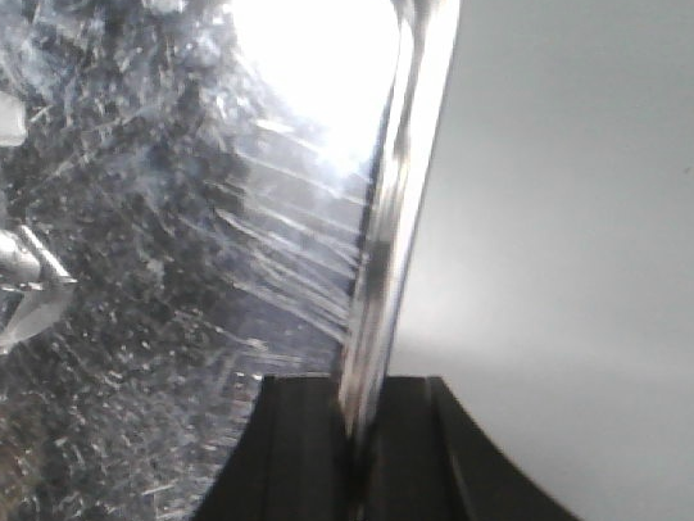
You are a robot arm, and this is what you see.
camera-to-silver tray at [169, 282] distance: 16 cm
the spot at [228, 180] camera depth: 15 cm
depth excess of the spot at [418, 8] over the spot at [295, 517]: 7 cm
